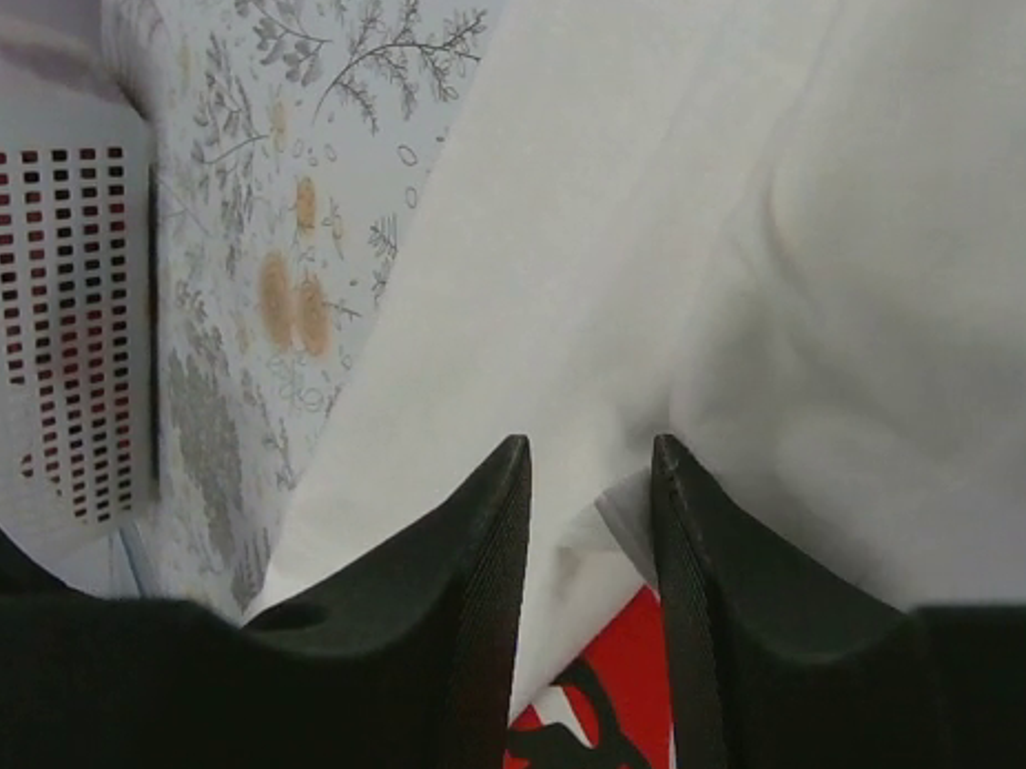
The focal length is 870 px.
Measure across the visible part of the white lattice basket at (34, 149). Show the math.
Real size ~ 32.2 cm
Edge pixels: (21, 22), (73, 545)
Size in pixels = sqrt((73 - 21)**2 + (545 - 22)**2) = 526 px
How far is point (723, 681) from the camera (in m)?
0.06
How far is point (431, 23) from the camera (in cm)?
21.6
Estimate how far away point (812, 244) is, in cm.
11.9
